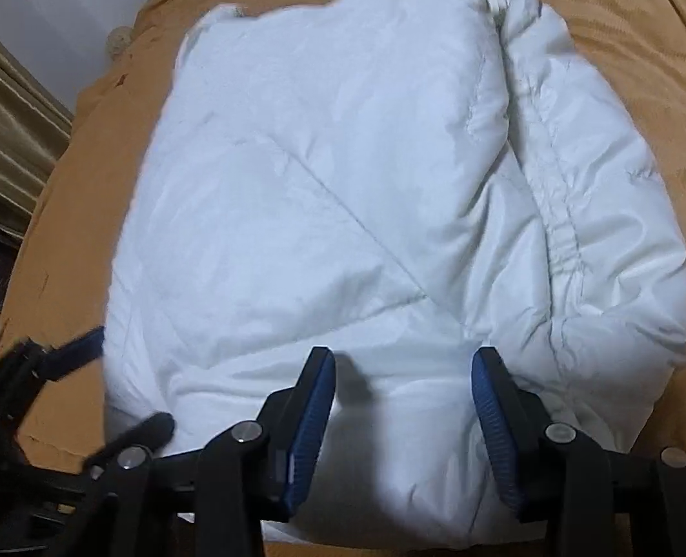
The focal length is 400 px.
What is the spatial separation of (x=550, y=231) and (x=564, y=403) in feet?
0.193

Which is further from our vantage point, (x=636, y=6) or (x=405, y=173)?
(x=636, y=6)

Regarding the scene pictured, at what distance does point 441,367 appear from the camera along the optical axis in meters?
0.120

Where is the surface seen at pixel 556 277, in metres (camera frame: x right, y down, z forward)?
(0.070, 0.000, 0.117)

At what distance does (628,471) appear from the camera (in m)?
0.059

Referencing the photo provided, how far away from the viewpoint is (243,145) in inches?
6.89

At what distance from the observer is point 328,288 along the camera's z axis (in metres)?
0.129

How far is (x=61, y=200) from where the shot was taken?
2.388 ft

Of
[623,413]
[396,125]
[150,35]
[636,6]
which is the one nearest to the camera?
[623,413]

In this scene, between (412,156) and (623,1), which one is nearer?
(412,156)

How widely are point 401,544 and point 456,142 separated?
0.433 feet

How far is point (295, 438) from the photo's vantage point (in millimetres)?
80

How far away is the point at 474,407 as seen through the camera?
0.366 feet

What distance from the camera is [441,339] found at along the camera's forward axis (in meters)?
0.121

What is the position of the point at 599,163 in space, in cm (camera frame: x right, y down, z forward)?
(9.2, -4.2, 11.8)

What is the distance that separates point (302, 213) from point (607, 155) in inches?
4.61

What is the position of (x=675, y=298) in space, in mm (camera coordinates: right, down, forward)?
(103, 8, 92)

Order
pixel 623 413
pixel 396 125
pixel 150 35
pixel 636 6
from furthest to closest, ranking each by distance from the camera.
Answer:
1. pixel 150 35
2. pixel 636 6
3. pixel 396 125
4. pixel 623 413

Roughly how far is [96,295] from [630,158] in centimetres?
54.5

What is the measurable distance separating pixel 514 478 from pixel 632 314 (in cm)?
7.2

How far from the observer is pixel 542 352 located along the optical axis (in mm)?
108

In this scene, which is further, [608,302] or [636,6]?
[636,6]

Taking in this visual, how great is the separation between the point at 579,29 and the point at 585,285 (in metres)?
0.256
